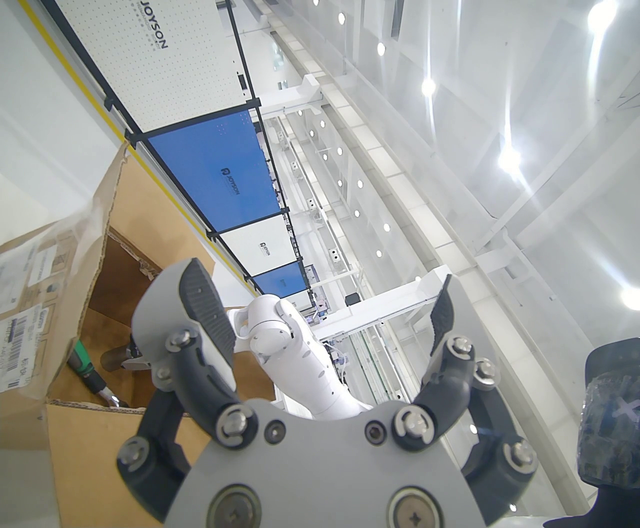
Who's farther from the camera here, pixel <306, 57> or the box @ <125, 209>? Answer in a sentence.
Pixel <306, 57> is deeper.
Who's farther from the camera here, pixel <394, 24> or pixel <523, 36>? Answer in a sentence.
Pixel <394, 24> is deeper.
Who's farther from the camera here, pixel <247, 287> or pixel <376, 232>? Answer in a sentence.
Pixel <376, 232> is deeper.
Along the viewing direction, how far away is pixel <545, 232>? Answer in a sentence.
That's 4.16 metres.
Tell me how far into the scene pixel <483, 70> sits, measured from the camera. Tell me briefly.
Maybe 4.12 metres.
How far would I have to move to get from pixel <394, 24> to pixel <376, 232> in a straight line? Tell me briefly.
Best guess: 5.51 metres.
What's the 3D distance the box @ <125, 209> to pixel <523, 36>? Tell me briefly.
Estimated: 5.75 metres.
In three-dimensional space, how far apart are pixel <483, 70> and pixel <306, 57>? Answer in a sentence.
It comes to 7.11 metres.
